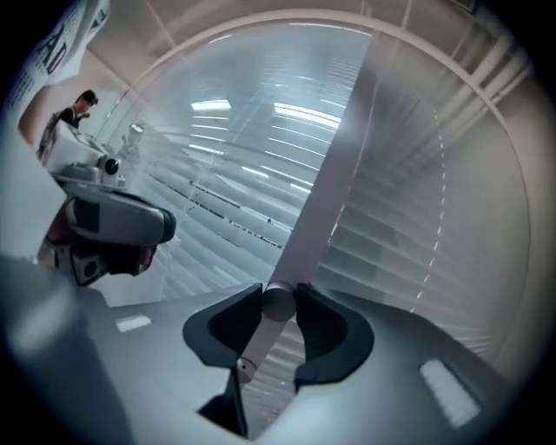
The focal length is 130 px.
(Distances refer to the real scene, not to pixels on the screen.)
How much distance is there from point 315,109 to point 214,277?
313mm

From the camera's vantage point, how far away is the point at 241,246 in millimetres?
167

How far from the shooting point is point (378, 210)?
13.8cm

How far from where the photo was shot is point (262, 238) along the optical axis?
0.164 meters

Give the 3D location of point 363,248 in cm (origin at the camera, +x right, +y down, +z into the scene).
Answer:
(9.9, 3.3, 13.7)

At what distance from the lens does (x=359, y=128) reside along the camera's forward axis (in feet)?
0.374

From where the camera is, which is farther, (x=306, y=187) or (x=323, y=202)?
(x=306, y=187)

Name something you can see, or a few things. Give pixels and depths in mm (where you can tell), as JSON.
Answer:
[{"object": "post", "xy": [334, 174], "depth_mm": 113}, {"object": "thin grey rod", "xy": [259, 339]}]

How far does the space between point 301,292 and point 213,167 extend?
0.216 m

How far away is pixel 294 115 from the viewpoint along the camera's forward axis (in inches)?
7.29

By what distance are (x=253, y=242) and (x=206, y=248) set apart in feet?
0.243

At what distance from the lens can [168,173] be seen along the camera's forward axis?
0.702ft

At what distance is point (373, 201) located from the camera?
0.140 meters

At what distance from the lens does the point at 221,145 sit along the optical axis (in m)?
0.199

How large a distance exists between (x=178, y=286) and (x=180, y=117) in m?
0.400

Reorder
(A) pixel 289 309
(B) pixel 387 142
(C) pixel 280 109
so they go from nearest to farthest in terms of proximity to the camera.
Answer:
(A) pixel 289 309, (B) pixel 387 142, (C) pixel 280 109

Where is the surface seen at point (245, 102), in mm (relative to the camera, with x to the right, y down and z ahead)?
(-69, -240, 211)

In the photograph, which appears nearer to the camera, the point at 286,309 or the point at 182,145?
the point at 286,309
